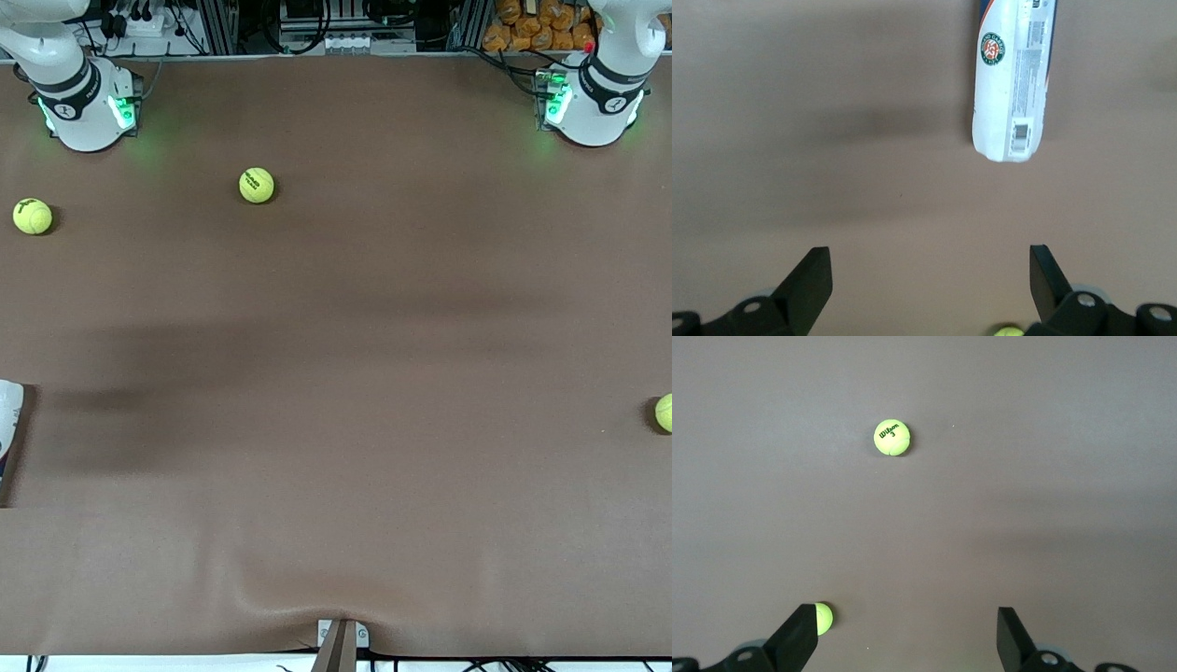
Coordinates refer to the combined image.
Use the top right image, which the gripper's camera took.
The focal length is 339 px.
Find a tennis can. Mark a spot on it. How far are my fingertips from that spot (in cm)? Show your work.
Where the fingertips would meet: at (931, 250), depth ~ 16.4 cm
Tennis can: at (1014, 48), depth ~ 29.9 cm
Ahead = object depth - fingertip depth = 29.9 - 16.4 = 13.5 cm
Right of the fingertips ~ 6.5 cm
Down from the fingertips ~ -13.1 cm
Straight-line distance = sqrt(ahead**2 + right**2 + down**2) = sqrt(13.5**2 + 6.5**2 + (-13.1)**2) = 19.9 cm
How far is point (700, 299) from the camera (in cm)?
49.1
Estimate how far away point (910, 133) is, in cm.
40.1
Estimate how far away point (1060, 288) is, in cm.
11.4
